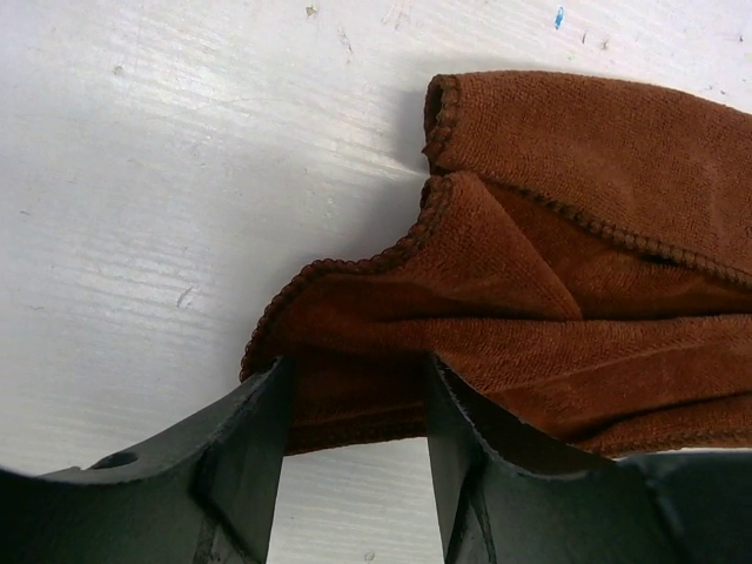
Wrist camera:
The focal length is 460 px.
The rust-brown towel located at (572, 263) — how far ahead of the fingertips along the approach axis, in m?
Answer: 0.027
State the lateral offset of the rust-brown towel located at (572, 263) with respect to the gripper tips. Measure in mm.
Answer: right 72
